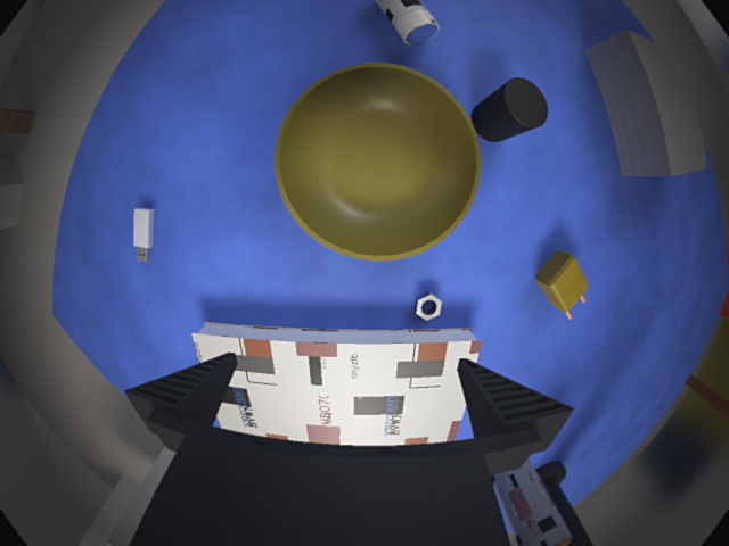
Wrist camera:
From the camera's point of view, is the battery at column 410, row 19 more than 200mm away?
no
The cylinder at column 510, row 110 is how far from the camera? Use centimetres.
The camera is 10.6cm from the cylinder at column 510, row 110.
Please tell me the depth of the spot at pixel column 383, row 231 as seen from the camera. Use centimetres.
About 15.5cm from the camera.
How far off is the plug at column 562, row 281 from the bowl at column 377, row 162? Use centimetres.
Roughly 14.9cm.
